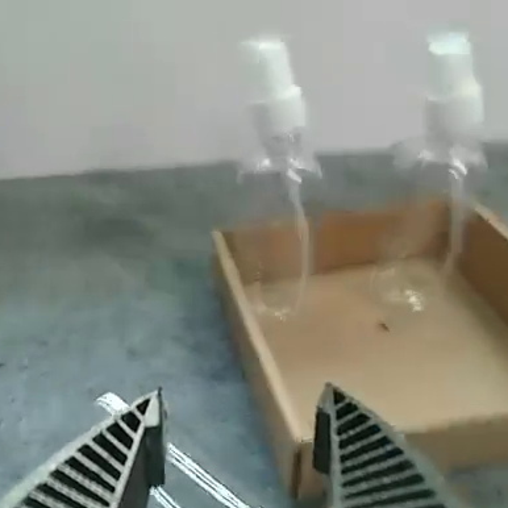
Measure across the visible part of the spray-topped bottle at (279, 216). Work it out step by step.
Real span ≈ 14.3 cm
Endpoints: (279, 40), (279, 317)
Span in the image = 317 - 40 = 277 px
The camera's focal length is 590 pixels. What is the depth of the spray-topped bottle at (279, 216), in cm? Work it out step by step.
Depth = focal length × real span / span in the image = 590 × 14.3 / 277 = 30.5 cm
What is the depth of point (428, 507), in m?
0.089
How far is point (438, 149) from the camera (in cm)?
27.7
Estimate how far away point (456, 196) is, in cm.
29.9
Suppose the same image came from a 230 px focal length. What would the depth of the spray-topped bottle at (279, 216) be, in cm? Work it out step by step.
Depth = focal length × real span / span in the image = 230 × 14.3 / 277 = 11.9 cm
